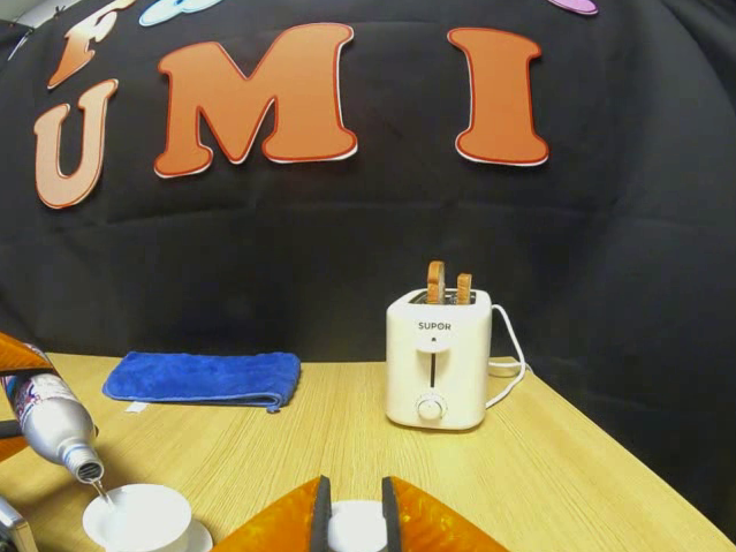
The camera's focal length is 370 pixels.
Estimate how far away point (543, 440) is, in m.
0.35
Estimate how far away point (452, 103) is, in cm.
47.3
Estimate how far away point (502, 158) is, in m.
0.50
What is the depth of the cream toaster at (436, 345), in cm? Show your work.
Physical span ≈ 12.0 cm
Edge pixels: (385, 340), (489, 351)
Span in the image = √((489 - 385)² + (351 - 340)²) = 105 px
Distance from the camera = focal length · physical span / span in the image = 370 · 12.0 / 105 = 42.3 cm
